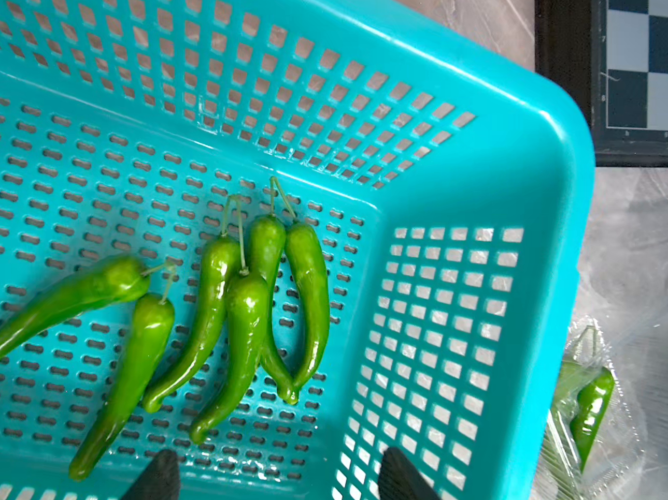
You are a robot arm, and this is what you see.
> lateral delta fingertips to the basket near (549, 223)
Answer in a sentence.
The left-right offset of the basket near (549, 223) with respect to the end effector is 11.0 cm right.
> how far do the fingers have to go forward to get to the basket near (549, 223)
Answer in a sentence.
Measured along the approach axis, the fingertips are short of the basket near (549, 223) by 7.4 cm.
